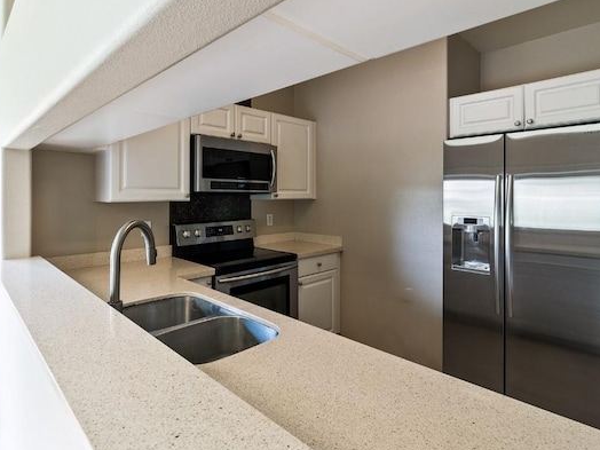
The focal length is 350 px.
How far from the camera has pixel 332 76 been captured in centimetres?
325

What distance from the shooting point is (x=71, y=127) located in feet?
4.74

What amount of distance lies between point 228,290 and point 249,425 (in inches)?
75.3

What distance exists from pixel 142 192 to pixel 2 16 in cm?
110

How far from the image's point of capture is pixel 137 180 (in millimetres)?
2213

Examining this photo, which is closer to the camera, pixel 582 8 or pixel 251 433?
pixel 251 433

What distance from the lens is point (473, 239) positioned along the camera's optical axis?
2320 millimetres

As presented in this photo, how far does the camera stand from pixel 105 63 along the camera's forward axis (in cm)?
70

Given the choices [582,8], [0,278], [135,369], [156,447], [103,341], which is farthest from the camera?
[582,8]

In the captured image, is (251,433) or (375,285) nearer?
(251,433)

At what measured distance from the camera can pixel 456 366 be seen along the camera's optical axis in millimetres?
2460

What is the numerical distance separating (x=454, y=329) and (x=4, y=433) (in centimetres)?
270

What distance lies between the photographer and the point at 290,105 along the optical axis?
11.8 ft

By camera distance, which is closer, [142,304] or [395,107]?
[142,304]

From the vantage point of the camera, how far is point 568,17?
2384 millimetres

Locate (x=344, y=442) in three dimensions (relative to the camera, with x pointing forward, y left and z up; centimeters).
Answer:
(62, -8, -39)

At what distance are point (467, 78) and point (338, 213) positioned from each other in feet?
4.99

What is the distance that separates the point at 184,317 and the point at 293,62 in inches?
52.1

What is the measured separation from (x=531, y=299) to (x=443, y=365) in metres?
0.82

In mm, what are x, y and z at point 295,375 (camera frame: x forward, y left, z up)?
(879, 11, -379)

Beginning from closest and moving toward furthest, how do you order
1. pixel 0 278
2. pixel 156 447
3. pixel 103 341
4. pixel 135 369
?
1. pixel 156 447
2. pixel 135 369
3. pixel 103 341
4. pixel 0 278

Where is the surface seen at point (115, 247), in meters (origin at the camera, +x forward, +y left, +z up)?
(1.29, 0.70, -0.09)

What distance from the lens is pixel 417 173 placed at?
270 centimetres
